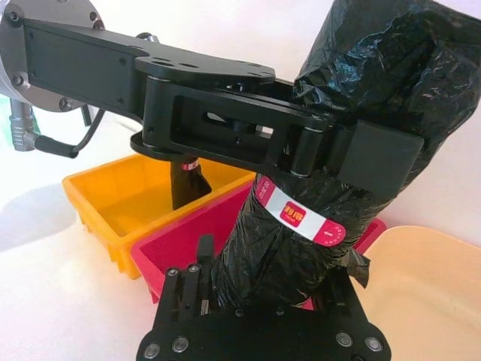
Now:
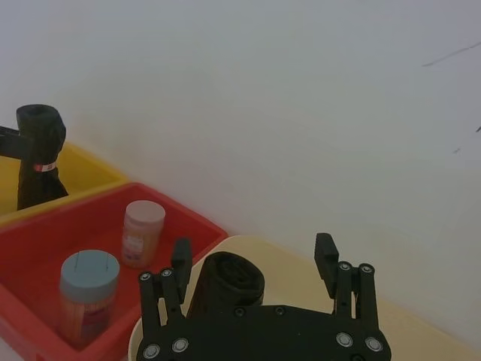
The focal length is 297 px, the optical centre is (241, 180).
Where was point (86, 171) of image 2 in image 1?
[224, 164]
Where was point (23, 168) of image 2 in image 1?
[173, 168]
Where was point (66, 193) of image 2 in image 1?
[210, 188]
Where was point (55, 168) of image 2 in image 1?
[198, 165]
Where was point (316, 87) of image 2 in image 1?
out of view
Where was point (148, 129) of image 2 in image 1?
hidden
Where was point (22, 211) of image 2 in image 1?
[177, 210]
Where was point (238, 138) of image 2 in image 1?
hidden
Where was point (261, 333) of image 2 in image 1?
on the gripper
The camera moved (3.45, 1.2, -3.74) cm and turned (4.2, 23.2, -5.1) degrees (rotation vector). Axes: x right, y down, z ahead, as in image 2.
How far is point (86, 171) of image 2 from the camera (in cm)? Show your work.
In image 1: (224, 164)
Lens distortion: small
Without the rotation = (224, 164) rotated by (-4.2, -23.2, 5.1) degrees = (94, 178)
Disparity in x = 94 - 86 = 8 px, too small to triangulate
Estimated depth ~ 48.4 cm
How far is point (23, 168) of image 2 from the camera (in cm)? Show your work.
In image 1: (173, 168)
Lens distortion: small
Without the rotation = (173, 168) rotated by (-4.2, -23.2, 5.1) degrees = (25, 176)
Disparity in y = 176 - 168 = 8 px, too small to triangulate
Estimated depth ~ 37.9 cm
